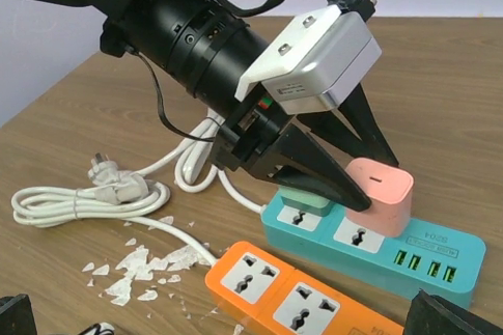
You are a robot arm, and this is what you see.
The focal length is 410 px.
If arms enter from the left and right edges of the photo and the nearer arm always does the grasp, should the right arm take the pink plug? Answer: yes
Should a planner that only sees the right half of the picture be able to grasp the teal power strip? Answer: yes
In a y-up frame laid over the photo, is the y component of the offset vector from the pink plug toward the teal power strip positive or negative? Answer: negative
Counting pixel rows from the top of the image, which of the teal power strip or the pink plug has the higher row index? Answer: the teal power strip
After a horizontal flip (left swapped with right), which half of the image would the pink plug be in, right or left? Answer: left
